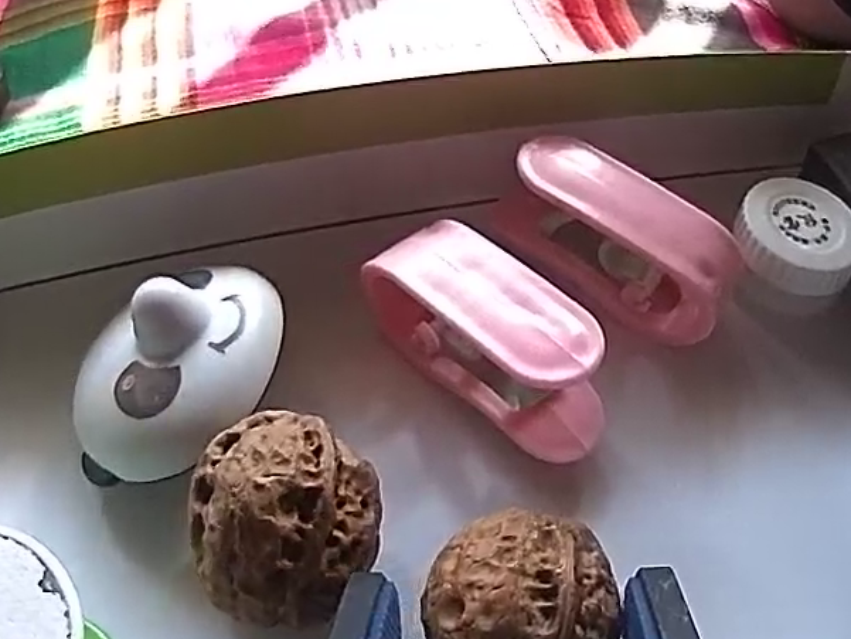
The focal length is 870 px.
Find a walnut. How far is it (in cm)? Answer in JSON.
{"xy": [282, 495], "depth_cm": 11.7}
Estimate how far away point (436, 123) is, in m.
0.168
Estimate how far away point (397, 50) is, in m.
0.225
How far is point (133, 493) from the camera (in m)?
0.141
